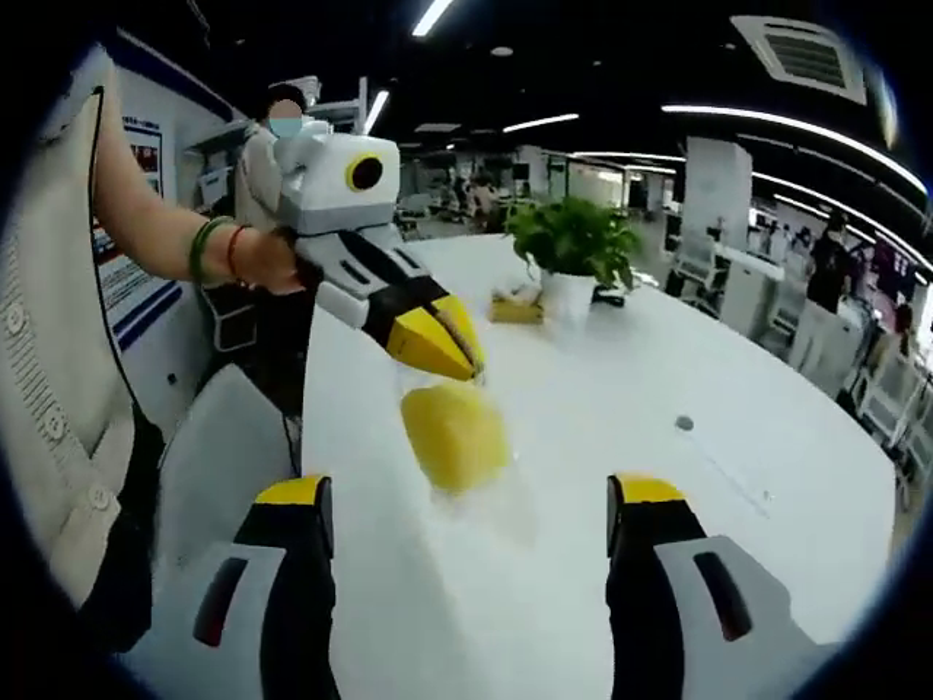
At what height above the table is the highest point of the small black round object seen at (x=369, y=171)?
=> approximately 36.0 centimeters
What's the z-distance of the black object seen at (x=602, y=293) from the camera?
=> approximately 89.4 centimeters
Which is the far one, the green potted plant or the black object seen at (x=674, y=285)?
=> the black object
